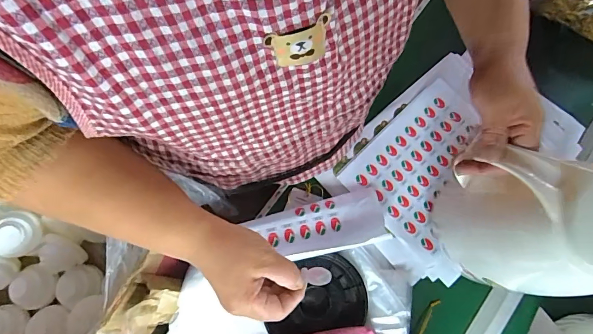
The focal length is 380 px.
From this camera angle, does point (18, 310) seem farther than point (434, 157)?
Yes

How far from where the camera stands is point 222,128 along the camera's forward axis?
0.987ft

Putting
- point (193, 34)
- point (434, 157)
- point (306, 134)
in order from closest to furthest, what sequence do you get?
point (193, 34)
point (306, 134)
point (434, 157)

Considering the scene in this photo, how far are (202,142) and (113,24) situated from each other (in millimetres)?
125

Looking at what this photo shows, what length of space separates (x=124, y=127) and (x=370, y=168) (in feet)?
1.24

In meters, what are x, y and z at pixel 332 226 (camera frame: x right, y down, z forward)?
(0.052, 0.082, 0.526)

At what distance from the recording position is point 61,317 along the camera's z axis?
756mm

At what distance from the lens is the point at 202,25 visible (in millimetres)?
225

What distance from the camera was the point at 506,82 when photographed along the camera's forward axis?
33.3 cm

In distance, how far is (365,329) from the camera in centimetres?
49.6

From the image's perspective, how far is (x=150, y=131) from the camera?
275 mm

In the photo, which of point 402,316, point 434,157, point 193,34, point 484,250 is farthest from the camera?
point 434,157

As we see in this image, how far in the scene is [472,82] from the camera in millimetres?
376

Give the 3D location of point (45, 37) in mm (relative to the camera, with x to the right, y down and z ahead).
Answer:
(-121, -63, 193)

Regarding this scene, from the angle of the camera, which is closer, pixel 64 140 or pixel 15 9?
pixel 15 9

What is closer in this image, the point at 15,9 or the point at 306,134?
the point at 15,9

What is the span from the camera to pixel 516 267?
38.2 centimetres

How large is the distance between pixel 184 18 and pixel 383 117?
42.4 cm

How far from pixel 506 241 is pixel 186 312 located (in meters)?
0.42

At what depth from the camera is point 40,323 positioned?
2.542 ft

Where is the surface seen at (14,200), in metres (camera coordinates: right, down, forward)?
(-0.230, 0.027, 0.329)

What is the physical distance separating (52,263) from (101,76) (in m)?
0.71

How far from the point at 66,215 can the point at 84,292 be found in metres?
0.53
